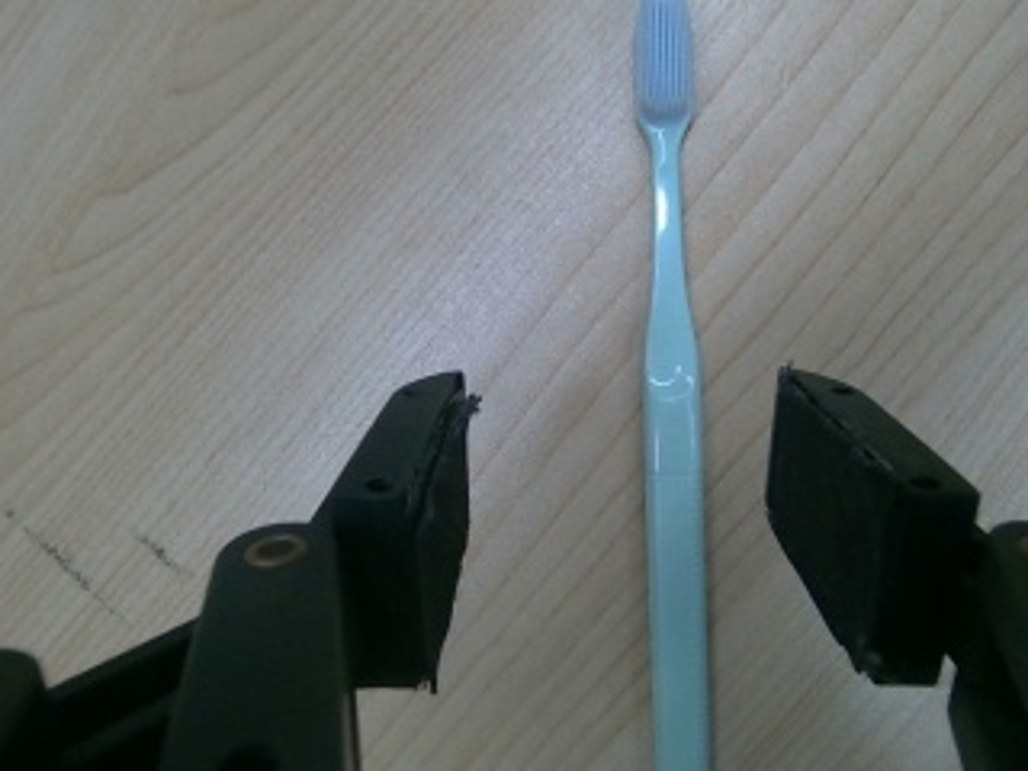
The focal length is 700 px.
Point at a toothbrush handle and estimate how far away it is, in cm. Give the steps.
Pixel: (673, 422)
Edge pixels: (648, 449), (703, 447)
Apparent span = √((703 − 648)² + (449 − 447)²) = 55 px
Physical span ≈ 1.2 cm
Distance from the camera = focal length × physical span / apparent span = 700 × 1.2 / 55 = 15.3 cm
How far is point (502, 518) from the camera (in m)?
0.17
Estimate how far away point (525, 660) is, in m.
0.17
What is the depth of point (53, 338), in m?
0.17
